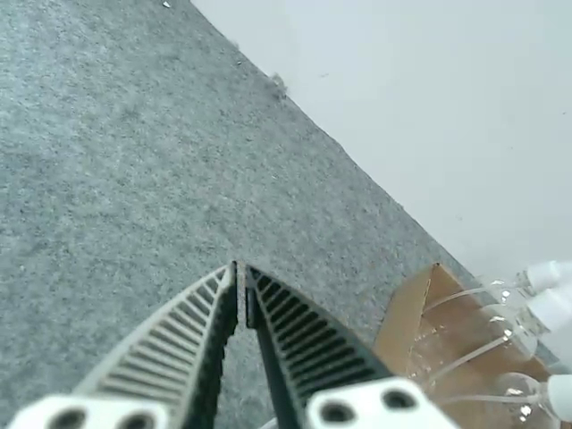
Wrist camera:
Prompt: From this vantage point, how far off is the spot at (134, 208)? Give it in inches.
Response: 11.1 inches

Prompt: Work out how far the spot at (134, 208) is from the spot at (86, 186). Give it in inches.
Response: 1.3 inches

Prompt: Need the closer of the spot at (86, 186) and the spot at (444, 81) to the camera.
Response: The spot at (86, 186)

